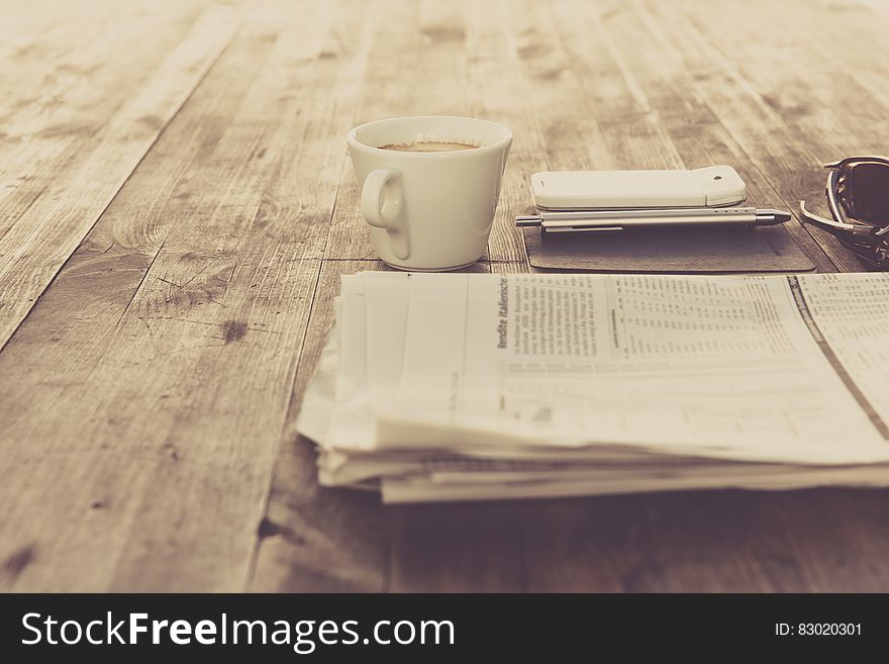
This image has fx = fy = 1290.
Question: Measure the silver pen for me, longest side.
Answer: 139 mm

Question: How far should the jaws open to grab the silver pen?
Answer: 9 mm

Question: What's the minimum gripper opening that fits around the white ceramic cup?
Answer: 73 mm

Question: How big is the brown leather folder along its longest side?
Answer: 140 mm

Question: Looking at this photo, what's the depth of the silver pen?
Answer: 654 mm

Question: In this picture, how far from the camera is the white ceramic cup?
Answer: 601 mm

